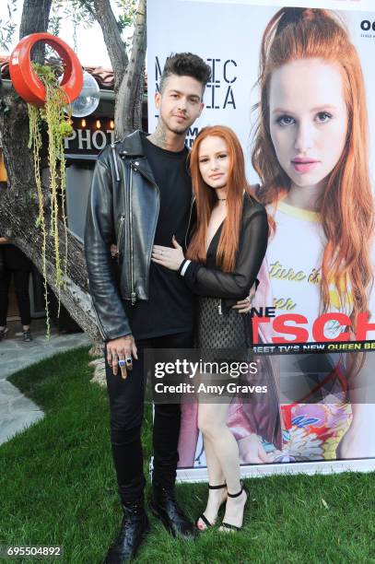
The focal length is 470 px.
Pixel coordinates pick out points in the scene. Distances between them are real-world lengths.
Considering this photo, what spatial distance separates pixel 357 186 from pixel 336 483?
1610mm

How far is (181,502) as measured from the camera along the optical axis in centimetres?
245

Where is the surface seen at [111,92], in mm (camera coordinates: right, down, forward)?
(-945, -2339, 5820)

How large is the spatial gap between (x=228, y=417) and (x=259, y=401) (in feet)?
0.62

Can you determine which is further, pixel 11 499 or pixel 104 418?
pixel 104 418

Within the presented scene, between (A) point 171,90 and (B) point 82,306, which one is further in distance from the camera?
(B) point 82,306

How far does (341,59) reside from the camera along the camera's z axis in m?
2.29

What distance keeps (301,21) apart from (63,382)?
11.4 feet

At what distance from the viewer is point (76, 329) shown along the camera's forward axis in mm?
6234

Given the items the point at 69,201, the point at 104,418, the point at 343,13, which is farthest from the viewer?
the point at 69,201

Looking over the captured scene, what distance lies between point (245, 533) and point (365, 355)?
3.72 ft

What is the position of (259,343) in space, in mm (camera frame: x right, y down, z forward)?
(384, 327, 2516)

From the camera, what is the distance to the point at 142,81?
12.1 ft

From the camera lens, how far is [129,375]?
1.95 m

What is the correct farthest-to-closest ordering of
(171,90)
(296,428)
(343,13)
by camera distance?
(296,428), (343,13), (171,90)

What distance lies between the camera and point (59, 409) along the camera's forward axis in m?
3.74

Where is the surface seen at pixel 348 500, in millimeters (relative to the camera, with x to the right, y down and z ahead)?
(842, 1143, 2461)

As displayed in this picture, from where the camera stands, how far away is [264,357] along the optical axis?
8.36 ft

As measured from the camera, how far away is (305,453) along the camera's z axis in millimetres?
2727

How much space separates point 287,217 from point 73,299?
210 cm

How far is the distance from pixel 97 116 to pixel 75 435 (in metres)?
4.49

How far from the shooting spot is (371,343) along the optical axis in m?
2.59

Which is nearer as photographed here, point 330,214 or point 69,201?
point 330,214
